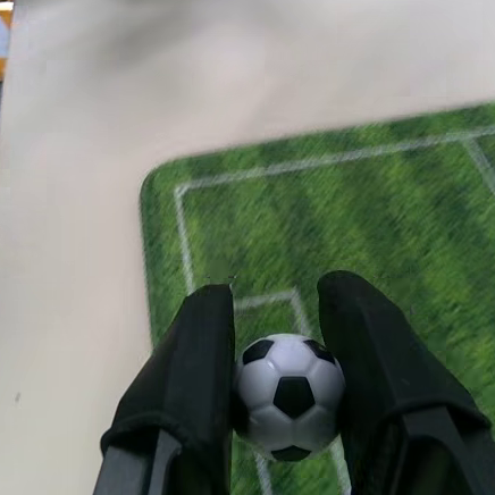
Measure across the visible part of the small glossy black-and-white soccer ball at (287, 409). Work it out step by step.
Real size ≈ 2.2 cm
Edges: (284, 460), (292, 335)
Size in the image = sqrt((292 - 284)^2 + (460 - 335)^2) = 125 px
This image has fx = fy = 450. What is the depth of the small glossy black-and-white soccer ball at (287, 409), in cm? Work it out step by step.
Distance = focal length * real size / size in the image = 450 * 2.2 / 125 = 7.9 cm
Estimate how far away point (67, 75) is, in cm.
20.2
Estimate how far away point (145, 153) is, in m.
0.172
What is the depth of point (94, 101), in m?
0.190
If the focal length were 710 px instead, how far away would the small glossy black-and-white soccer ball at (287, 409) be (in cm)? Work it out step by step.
Distance = focal length * real size / size in the image = 710 * 2.2 / 125 = 12.5 cm
